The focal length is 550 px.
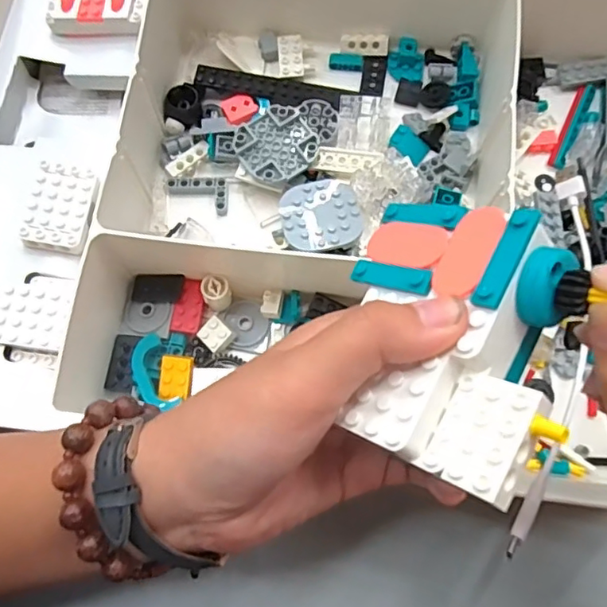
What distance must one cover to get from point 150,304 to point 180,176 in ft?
0.289

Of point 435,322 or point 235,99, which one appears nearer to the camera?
point 435,322

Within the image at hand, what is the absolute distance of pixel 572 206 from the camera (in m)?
0.340

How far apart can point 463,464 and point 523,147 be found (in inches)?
10.67

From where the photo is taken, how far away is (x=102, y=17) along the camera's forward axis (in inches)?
12.87

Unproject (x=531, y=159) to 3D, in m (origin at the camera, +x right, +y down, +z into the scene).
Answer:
(0.145, -0.091, 0.363)

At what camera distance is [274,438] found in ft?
0.505

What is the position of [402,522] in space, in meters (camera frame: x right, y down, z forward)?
(0.055, 0.125, 0.311)

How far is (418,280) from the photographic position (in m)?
0.172

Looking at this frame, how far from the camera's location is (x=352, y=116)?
35.7cm

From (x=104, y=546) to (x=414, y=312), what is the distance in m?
0.129

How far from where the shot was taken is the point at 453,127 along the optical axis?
14.46 inches

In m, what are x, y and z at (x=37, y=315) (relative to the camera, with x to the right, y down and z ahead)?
(-0.132, 0.006, 0.268)

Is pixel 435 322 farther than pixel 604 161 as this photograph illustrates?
No

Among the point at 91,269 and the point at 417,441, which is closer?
the point at 417,441

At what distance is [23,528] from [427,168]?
0.976ft

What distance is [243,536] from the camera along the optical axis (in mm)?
177

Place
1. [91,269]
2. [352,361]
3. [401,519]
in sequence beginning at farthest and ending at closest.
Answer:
[401,519] > [91,269] > [352,361]

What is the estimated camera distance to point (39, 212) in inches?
11.10

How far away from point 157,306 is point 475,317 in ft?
0.702

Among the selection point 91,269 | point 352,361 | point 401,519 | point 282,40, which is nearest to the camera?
point 352,361

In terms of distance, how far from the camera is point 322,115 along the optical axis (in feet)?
1.196

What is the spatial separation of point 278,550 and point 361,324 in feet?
0.677
